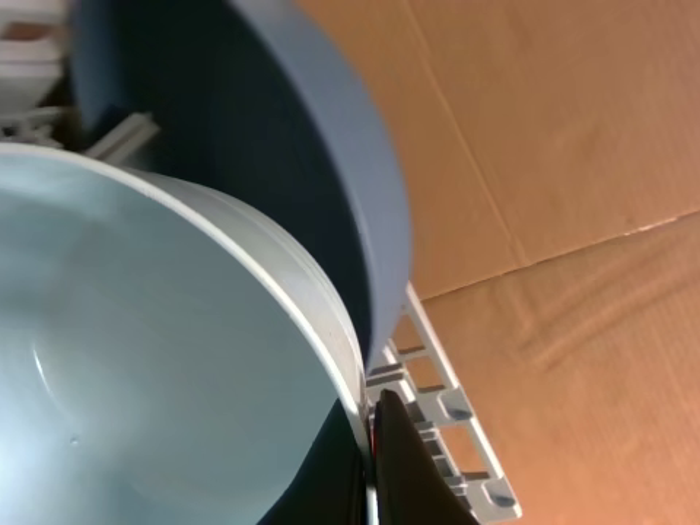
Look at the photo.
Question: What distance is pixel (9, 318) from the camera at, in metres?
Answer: 0.135 metres

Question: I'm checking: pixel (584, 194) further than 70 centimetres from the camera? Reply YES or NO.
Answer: NO

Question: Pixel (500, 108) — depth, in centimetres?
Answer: 38.8 centimetres

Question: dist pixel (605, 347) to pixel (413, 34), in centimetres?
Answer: 32.5 centimetres

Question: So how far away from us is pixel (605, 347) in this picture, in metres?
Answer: 0.425 metres

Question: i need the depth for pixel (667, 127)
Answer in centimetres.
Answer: 34.7 centimetres

